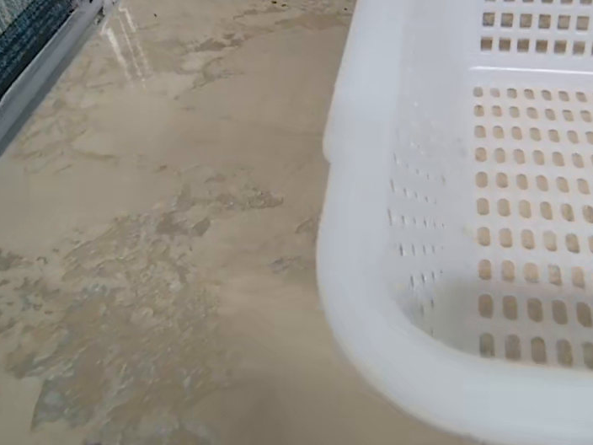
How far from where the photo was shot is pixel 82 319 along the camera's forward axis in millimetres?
259

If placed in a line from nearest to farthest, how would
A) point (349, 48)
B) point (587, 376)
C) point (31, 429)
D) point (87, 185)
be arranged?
point (587, 376), point (349, 48), point (31, 429), point (87, 185)

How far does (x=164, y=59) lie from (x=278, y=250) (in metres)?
0.16

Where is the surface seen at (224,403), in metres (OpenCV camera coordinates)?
(-0.024, 0.059, 0.230)

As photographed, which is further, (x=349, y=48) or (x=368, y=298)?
(x=349, y=48)

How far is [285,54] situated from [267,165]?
0.293 feet

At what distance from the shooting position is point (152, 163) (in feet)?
1.00

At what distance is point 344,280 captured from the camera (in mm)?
130

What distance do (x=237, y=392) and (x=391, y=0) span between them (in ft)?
0.48

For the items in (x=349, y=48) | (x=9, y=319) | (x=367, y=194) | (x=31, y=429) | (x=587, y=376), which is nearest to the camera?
(x=587, y=376)

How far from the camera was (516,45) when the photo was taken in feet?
0.92

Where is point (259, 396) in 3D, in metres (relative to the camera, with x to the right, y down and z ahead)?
(-0.012, 0.057, 0.228)

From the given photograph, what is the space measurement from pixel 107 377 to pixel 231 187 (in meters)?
0.09

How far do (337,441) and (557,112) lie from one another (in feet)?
0.61

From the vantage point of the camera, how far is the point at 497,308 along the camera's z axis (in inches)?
9.03

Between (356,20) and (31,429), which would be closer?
(356,20)

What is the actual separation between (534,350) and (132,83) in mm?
261

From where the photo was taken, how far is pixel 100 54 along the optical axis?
375 mm

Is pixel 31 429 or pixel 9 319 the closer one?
pixel 31 429

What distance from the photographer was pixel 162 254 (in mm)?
270

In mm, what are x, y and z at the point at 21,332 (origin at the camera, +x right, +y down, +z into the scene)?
(-109, 38, 261)

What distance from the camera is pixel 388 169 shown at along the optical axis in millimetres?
149

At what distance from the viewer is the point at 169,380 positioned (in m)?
0.24
